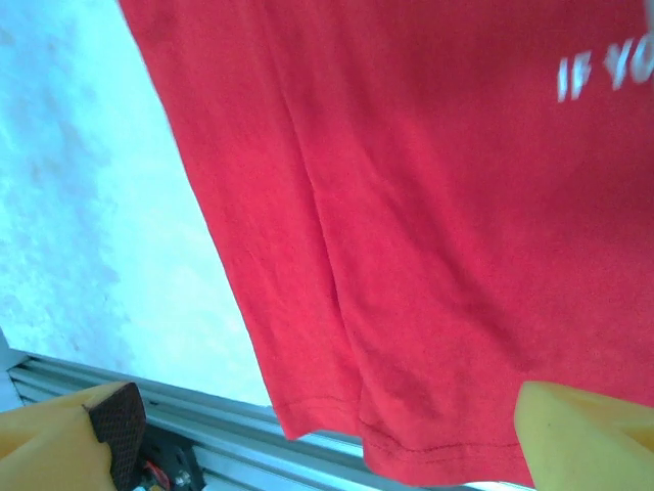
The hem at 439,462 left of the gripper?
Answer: Nope
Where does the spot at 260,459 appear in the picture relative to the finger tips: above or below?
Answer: Below
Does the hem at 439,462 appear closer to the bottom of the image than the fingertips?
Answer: Yep
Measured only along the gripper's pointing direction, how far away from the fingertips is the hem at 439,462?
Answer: About 0.051 m
